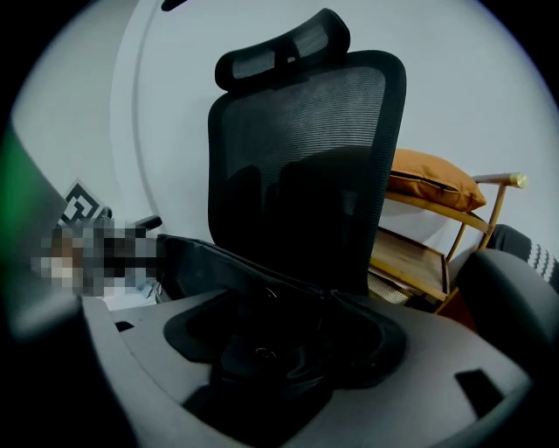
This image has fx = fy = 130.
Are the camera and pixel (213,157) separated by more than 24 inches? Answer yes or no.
No.
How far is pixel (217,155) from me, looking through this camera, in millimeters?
Approximately 360 millimeters.
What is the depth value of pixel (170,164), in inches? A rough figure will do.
Approximately 15 inches.
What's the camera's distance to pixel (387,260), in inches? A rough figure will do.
Approximately 21 inches.
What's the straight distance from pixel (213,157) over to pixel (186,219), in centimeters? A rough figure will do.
Approximately 28 centimeters.
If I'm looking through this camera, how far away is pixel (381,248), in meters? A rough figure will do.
Approximately 0.60 meters.
